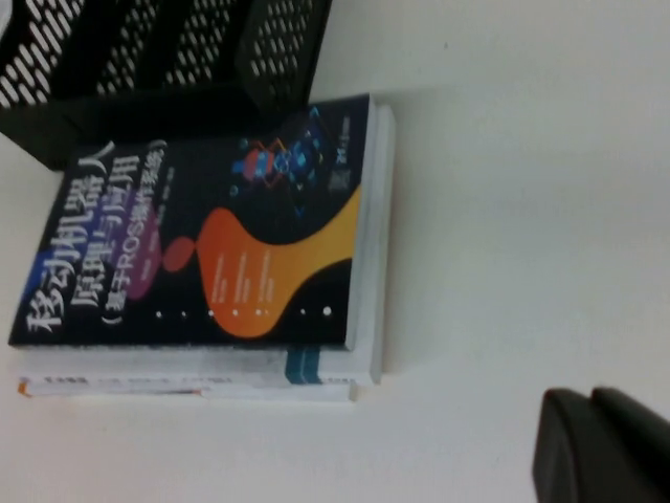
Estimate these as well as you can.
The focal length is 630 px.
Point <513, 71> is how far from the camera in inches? 18.2 in
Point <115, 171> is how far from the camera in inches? 18.7 in
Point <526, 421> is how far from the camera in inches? 13.9 in
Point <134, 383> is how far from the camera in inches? 16.3 in
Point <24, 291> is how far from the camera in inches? 17.8 in
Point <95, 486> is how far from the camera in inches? 16.9 in
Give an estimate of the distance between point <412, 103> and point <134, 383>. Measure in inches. 11.1 in
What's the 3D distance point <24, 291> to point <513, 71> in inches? 15.1 in
